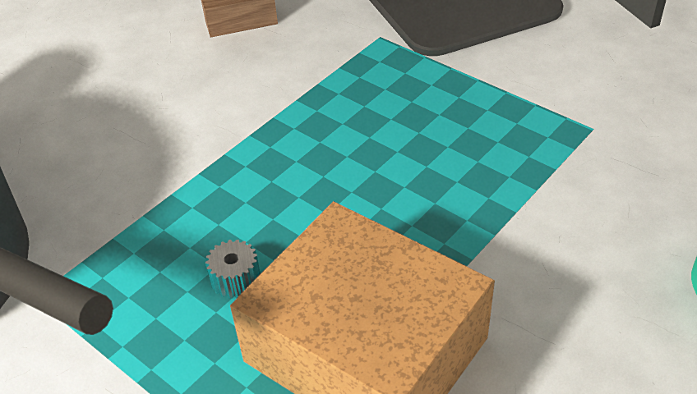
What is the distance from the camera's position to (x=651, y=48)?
2.607 ft

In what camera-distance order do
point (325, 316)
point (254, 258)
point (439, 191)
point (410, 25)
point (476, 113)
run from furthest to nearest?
point (410, 25) > point (476, 113) > point (439, 191) > point (254, 258) > point (325, 316)

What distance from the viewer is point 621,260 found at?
61.4cm

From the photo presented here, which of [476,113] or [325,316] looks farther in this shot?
[476,113]

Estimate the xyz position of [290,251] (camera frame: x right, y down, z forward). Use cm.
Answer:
(-3.8, 3.6, 55.0)

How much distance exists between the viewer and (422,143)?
71.5 cm

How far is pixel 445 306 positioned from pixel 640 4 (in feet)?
0.88

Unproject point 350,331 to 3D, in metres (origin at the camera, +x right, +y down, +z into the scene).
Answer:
(0.001, 0.081, 0.502)

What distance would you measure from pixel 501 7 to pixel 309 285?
0.43 meters

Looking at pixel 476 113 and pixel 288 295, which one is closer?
pixel 288 295

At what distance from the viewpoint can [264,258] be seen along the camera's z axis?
632 millimetres

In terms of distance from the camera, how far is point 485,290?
51.9 centimetres

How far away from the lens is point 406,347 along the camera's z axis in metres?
0.49

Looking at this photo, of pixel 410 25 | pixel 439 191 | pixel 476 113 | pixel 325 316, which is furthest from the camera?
pixel 410 25

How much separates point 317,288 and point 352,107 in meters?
0.27

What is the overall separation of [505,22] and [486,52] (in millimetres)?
43

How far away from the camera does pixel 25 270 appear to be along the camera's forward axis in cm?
45.6

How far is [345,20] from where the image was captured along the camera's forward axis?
852 millimetres

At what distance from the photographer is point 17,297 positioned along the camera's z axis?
0.46 m

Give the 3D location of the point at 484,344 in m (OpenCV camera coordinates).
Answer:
(0.093, 0.101, 0.568)

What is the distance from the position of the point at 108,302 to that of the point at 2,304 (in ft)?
0.71

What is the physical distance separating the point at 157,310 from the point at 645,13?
41.0 centimetres
